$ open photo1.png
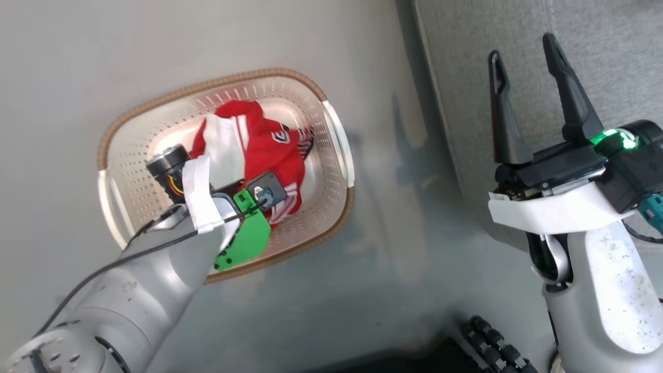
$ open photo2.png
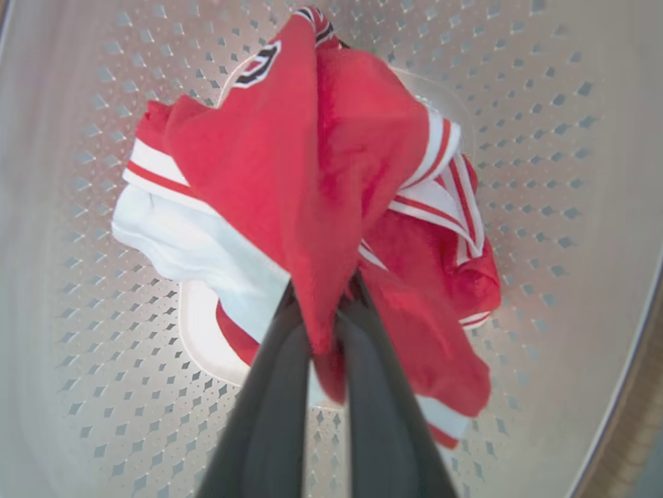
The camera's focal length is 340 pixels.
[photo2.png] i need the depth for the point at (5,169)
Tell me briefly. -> 11.0 cm or so.
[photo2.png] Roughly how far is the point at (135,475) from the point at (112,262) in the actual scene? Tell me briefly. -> Around 11.0 cm.
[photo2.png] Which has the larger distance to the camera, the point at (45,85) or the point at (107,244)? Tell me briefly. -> The point at (107,244) is further.
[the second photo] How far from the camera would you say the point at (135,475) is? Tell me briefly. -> Roughly 16.6 cm.
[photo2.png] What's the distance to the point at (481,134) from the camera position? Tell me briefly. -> Around 21.9 cm.
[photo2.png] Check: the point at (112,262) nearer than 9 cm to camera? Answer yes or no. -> no
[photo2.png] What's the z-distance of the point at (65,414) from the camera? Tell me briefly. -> The point at (65,414) sits about 15.1 cm away.
